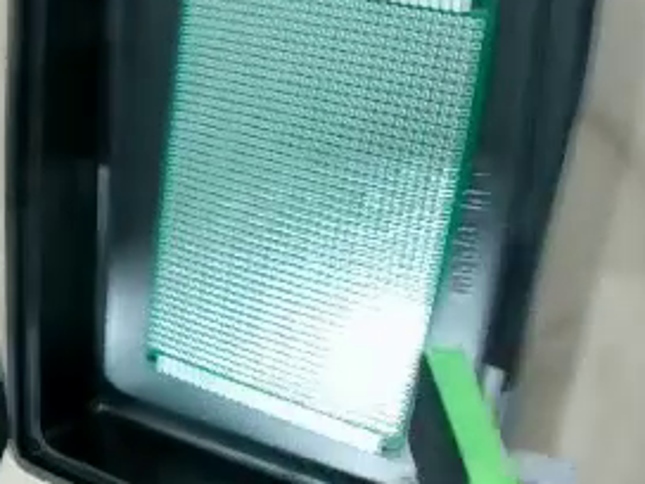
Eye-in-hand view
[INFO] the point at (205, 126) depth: 21.9 cm
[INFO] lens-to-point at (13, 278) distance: 21.7 cm
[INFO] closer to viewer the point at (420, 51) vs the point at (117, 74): The point at (420, 51)
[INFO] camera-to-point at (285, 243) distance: 21.8 cm
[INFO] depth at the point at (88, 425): 24.7 cm
